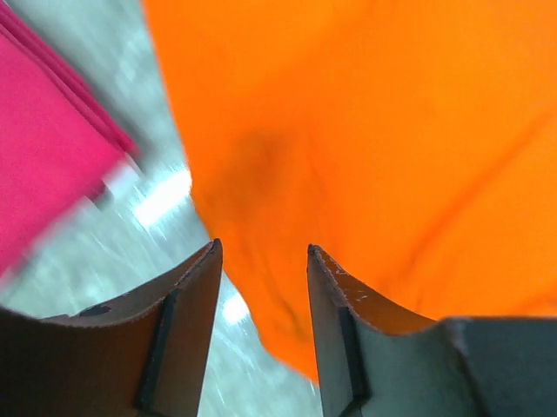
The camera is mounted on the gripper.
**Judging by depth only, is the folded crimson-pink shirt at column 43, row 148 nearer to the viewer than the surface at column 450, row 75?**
yes

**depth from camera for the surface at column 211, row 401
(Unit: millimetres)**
281mm

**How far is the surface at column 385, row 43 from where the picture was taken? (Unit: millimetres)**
244mm

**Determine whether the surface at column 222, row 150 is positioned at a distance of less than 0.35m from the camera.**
yes

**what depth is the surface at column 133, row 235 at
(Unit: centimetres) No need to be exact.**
25cm

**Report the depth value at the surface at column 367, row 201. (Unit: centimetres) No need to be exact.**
26cm

